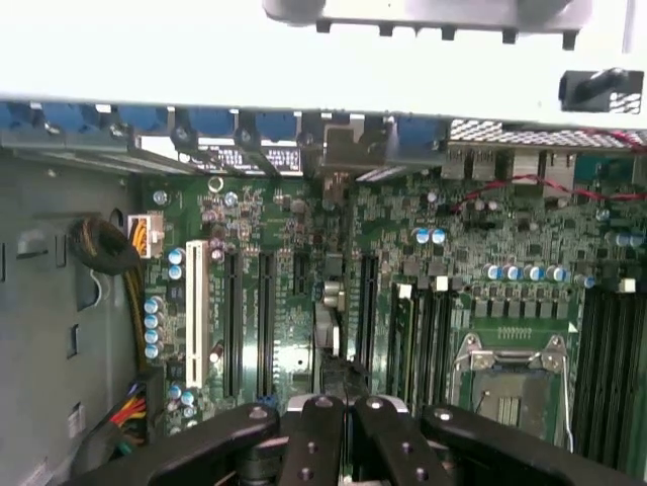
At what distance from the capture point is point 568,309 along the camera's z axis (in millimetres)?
251

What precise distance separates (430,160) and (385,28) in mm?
162

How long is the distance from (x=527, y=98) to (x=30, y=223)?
172mm

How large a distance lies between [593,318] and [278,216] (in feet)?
0.69

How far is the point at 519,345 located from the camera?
252 millimetres

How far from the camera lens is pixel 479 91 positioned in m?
0.09

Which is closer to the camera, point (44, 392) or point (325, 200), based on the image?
point (44, 392)

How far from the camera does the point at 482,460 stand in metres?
0.09

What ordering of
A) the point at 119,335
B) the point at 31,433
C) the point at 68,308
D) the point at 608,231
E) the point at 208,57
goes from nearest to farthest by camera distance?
1. the point at 208,57
2. the point at 31,433
3. the point at 68,308
4. the point at 119,335
5. the point at 608,231

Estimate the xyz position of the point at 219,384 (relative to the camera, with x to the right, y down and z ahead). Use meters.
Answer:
(-0.064, 0.085, 0.246)

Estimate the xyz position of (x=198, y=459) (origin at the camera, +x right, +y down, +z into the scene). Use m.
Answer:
(-0.027, 0.046, 0.085)

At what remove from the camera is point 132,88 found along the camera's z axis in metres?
0.09

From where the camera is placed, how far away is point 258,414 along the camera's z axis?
0.10m

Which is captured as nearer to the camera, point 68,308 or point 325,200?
point 68,308

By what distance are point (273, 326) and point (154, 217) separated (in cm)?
9.4

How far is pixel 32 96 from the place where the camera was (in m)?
0.09

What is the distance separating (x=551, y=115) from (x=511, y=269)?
0.17 meters

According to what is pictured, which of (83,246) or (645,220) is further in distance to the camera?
(645,220)

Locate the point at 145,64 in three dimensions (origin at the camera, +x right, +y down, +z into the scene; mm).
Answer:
(-38, -39, 85)

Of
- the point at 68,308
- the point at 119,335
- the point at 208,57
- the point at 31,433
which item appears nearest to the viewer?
the point at 208,57

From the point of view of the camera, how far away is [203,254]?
23.0cm

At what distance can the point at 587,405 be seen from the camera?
25.6cm
